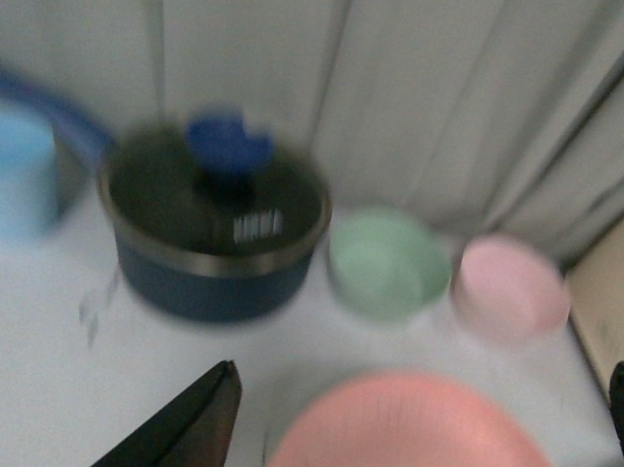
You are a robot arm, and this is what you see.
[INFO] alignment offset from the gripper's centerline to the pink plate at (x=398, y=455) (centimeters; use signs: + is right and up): (1, -22)
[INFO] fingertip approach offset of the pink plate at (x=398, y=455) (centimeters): 15
